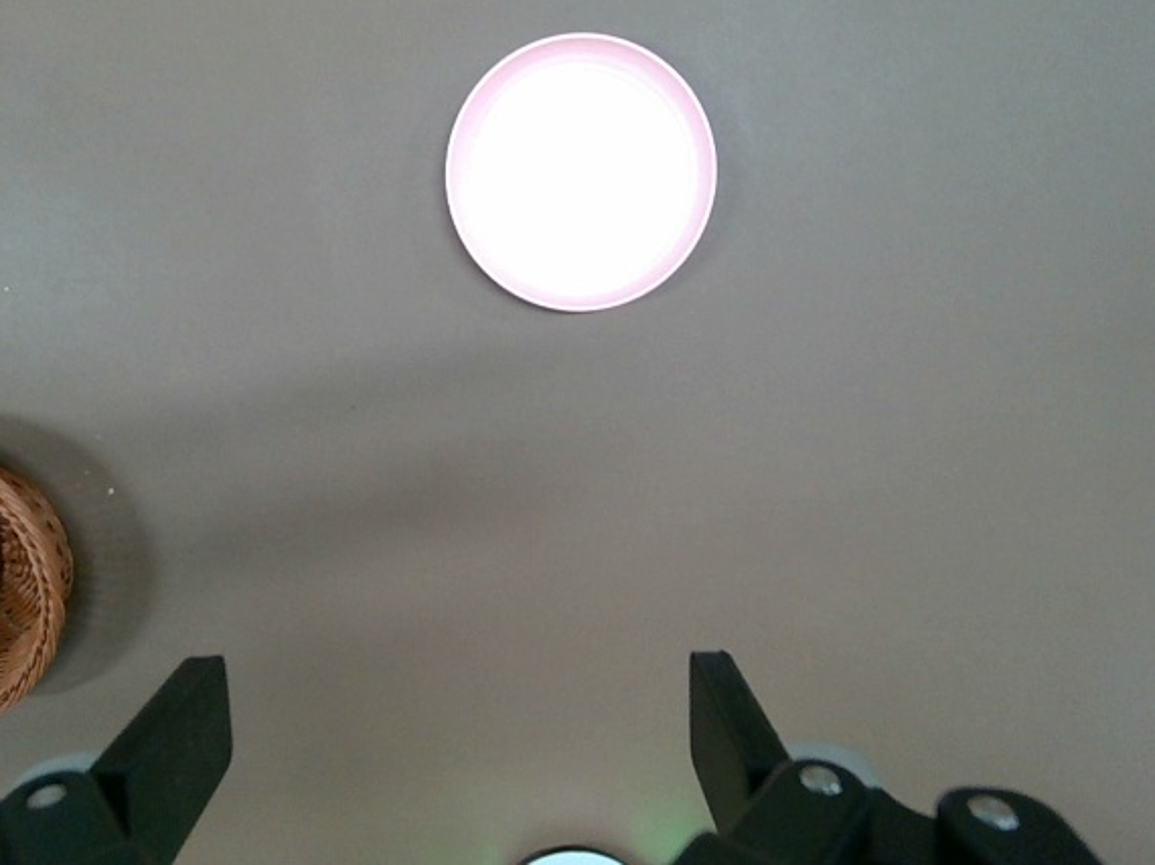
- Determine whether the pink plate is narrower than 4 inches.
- no
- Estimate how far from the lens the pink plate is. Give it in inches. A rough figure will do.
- roughly 23 inches
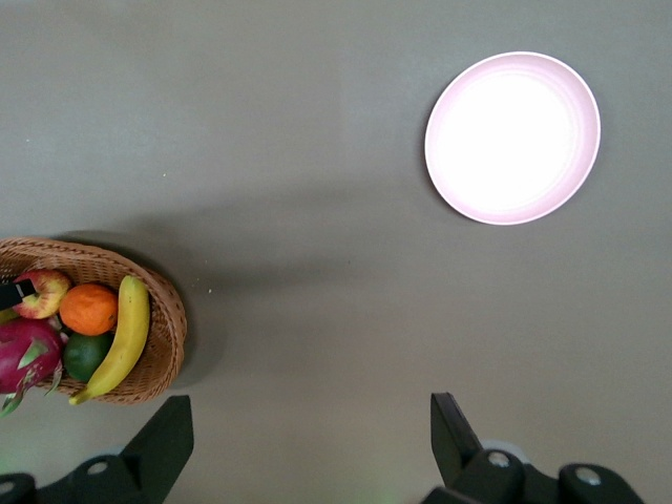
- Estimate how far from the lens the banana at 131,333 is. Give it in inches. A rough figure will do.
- roughly 23 inches
